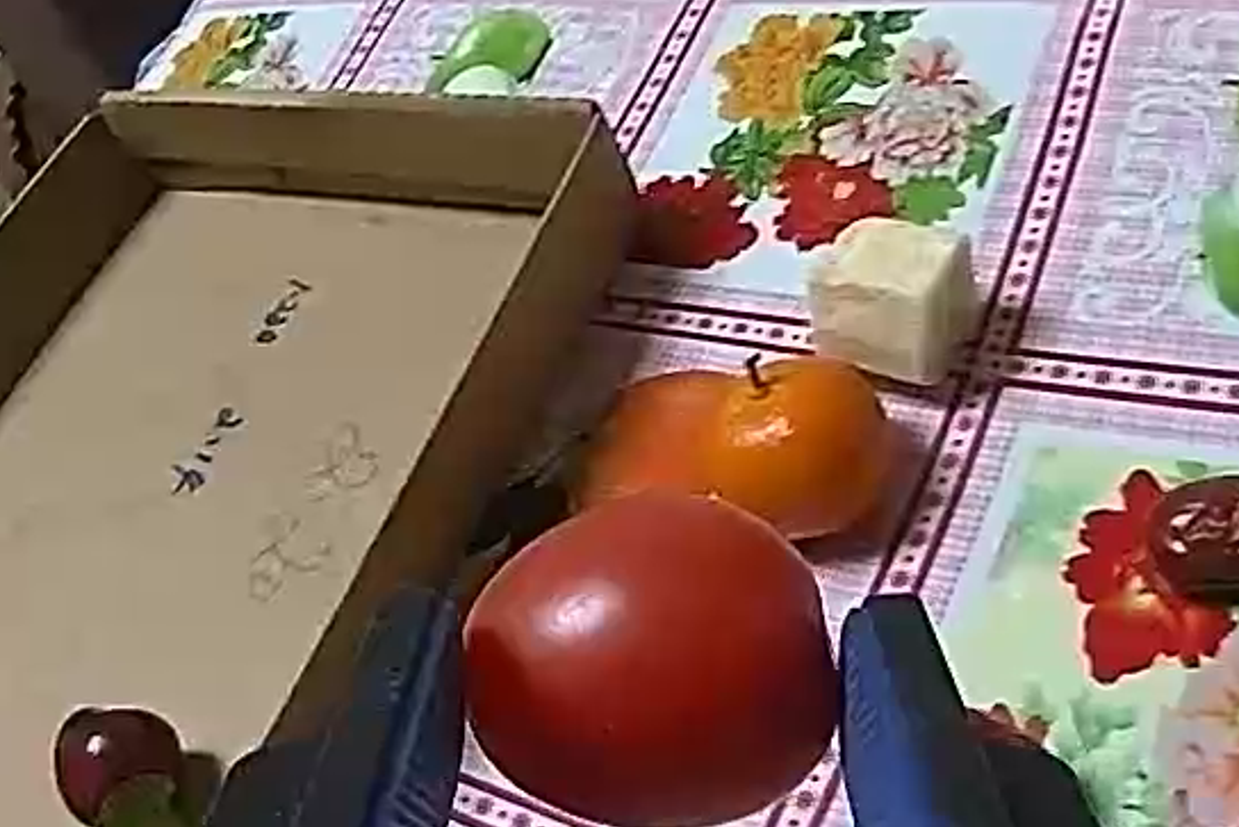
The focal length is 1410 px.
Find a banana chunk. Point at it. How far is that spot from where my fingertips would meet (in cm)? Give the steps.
Where the fingertips would meet: at (652, 657), depth ≈ 12.9 cm
Banana chunk: at (893, 297), depth ≈ 27.4 cm
Forward = object depth - fingertip depth = 27.4 - 12.9 = 14.5 cm
Right of the fingertips ≈ 4.9 cm
Down from the fingertips ≈ -3.1 cm
Distance = sqrt(forward^2 + right^2 + down^2) = sqrt(14.5^2 + 4.9^2 + (-3.1)^2) = 15.6 cm
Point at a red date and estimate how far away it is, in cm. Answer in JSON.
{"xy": [1233, 536], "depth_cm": 22.1}
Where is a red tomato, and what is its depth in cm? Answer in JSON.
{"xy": [652, 654], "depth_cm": 11.8}
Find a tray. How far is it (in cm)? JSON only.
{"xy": [197, 431], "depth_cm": 36.6}
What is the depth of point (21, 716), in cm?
31.5
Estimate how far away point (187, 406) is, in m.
0.373
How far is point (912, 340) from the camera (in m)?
0.275
